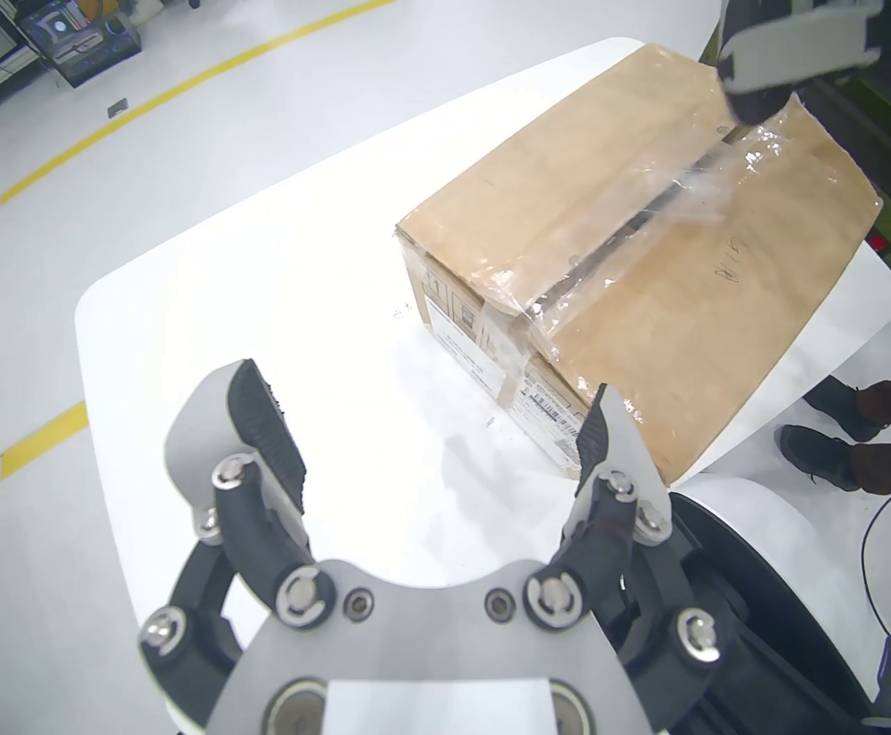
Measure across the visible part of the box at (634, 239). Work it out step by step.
True span ≈ 24.4 cm
Edge pixels: (528, 124), (763, 377)
Span in the image = √((763 - 528)² + (377 - 124)²) = 345 px
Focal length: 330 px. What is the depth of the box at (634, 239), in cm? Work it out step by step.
Distance from the camera = focal length · true span / span in the image = 330 · 24.4 / 345 = 23.3 cm
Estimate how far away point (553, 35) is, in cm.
144.4
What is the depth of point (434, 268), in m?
0.23
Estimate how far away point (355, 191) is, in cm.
46.4
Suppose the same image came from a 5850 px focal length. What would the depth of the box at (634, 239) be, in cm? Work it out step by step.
Distance from the camera = focal length · true span / span in the image = 5850 · 24.4 / 345 = 413.7 cm
